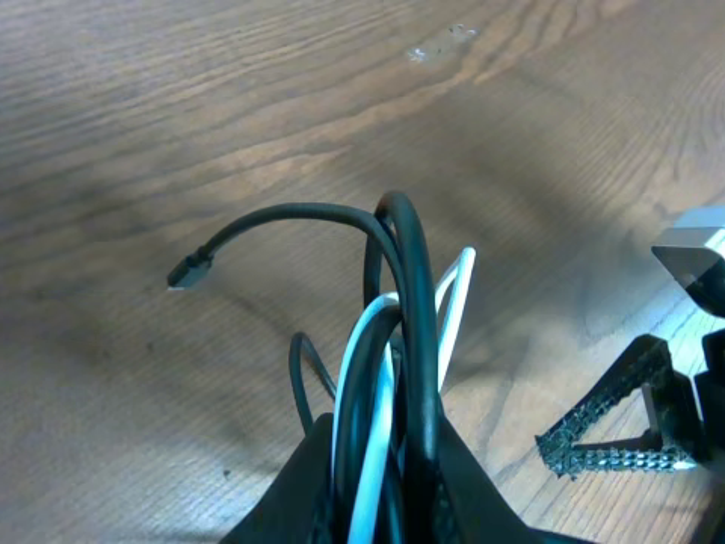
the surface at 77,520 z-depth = 22.7 cm
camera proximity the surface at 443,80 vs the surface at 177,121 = the surface at 177,121
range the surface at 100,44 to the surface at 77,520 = 26.3 cm
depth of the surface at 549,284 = 36.7 cm
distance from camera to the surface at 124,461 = 24.0 cm
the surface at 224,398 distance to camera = 26.4 cm
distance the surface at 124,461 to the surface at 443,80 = 34.1 cm
